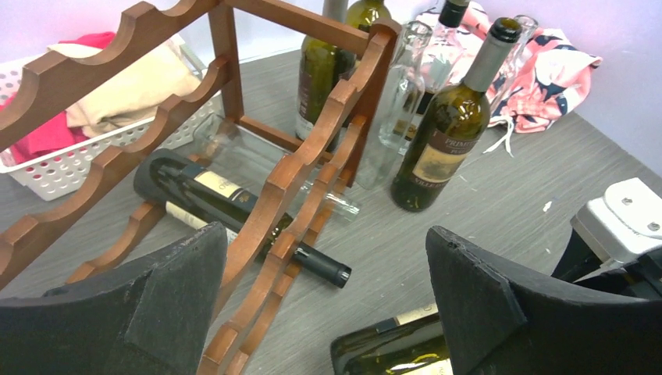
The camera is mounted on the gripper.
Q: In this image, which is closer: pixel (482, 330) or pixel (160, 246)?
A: pixel (482, 330)
